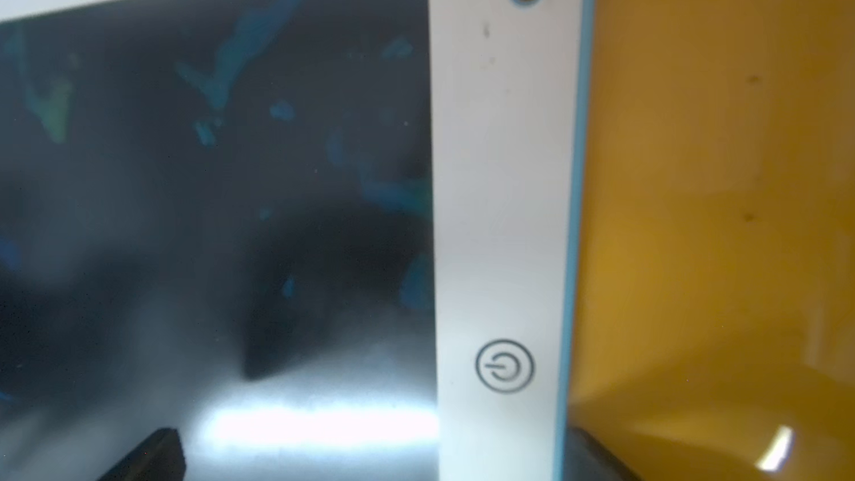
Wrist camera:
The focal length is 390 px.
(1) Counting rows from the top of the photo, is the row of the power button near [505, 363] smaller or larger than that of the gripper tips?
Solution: The row number is smaller for the power button near [505, 363].
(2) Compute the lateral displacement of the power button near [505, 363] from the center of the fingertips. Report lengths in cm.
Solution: Best guess: 2.9 cm to the right.
